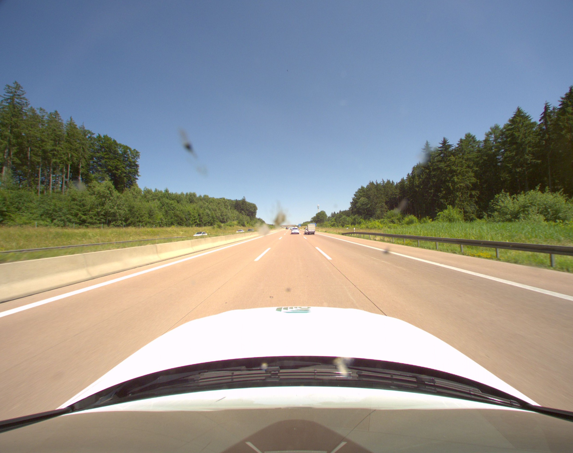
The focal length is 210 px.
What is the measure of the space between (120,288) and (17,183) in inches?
2373

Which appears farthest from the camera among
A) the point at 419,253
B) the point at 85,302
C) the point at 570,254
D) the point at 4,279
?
the point at 419,253

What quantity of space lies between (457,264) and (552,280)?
2434mm

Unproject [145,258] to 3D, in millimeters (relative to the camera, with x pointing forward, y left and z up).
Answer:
(9379, 6355, -1416)

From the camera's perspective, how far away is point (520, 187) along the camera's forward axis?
175 feet

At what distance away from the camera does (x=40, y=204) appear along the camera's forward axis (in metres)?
37.4

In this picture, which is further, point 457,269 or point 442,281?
point 457,269

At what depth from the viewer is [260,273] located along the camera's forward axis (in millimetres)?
7048

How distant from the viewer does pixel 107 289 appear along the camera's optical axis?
17.9ft

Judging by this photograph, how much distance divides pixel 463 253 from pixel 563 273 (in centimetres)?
493

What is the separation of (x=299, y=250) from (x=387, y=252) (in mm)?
5037

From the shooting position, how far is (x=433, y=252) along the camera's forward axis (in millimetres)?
11448

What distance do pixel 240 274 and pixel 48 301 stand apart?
4.29m

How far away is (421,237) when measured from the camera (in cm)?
1516

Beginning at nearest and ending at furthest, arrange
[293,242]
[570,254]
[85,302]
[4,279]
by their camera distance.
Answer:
1. [85,302]
2. [4,279]
3. [570,254]
4. [293,242]

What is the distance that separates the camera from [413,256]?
10114 mm

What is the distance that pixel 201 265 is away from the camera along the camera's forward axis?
859 centimetres

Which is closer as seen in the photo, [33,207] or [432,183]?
[33,207]

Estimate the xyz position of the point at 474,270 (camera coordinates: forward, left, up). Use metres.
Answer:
(6.88, -5.90, -1.45)

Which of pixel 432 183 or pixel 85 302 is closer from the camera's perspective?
pixel 85 302

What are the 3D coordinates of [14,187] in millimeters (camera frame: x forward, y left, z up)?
(40238, 51912, 7001)

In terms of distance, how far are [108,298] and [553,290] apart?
9819mm

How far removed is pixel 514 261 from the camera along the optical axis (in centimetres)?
850
